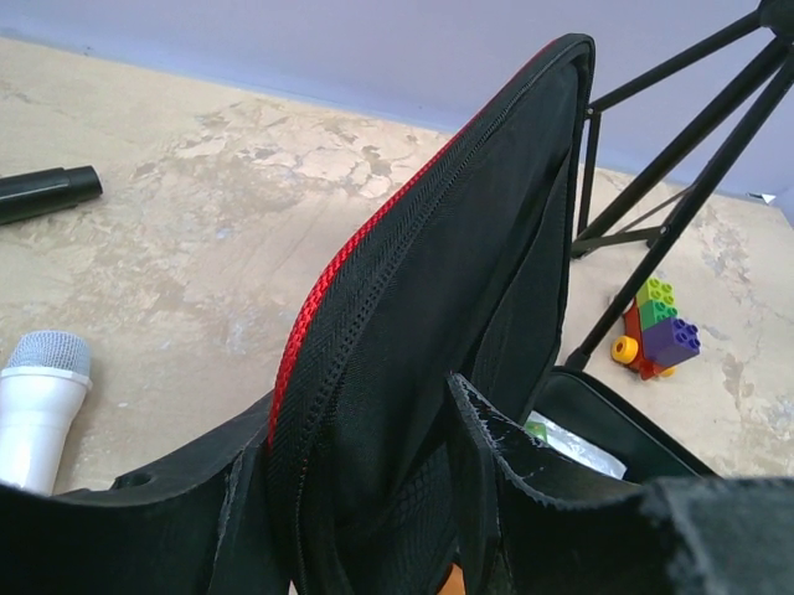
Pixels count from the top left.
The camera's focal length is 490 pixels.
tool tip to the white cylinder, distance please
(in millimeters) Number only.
254
